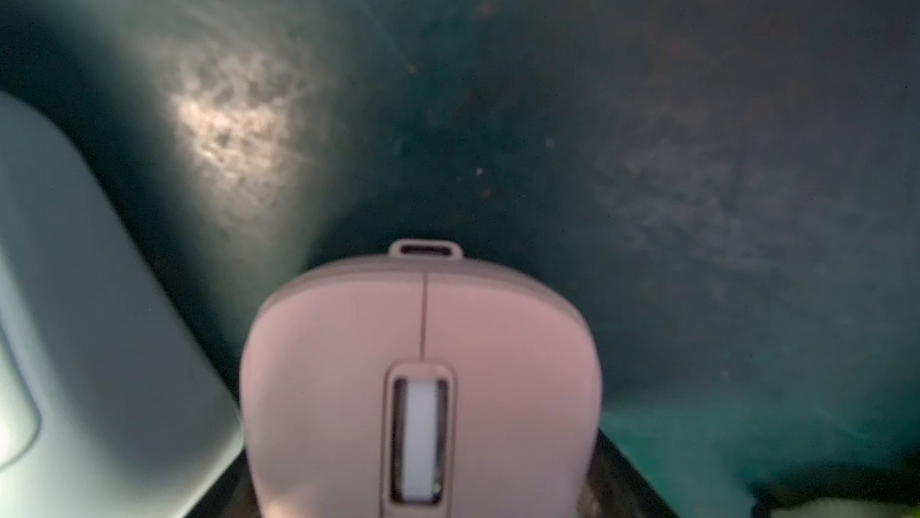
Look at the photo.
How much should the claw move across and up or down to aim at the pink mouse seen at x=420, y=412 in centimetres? left by 0.4 centimetres, then up by 3.4 centimetres
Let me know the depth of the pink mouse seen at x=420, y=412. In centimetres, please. approx. 6.4 centimetres
